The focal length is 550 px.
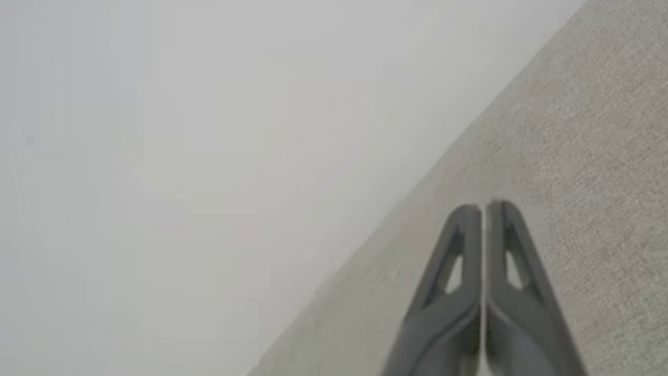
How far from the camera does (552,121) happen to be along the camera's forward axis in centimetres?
28.6

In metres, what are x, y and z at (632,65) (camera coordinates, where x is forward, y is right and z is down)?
(0.243, 0.145, -0.059)

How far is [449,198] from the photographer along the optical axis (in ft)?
1.18

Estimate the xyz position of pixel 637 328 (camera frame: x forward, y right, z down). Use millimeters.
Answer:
(183, 106, 51)

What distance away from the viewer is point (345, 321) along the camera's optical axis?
0.42m

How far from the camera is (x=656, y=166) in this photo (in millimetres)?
203

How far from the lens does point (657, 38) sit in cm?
23.6

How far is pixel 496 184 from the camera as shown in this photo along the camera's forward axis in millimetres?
309

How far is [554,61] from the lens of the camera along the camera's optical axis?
31.7cm

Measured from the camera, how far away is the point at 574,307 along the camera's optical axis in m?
0.21

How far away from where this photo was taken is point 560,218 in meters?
0.24

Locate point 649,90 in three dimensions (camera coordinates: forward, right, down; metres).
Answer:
(0.224, 0.141, -0.043)
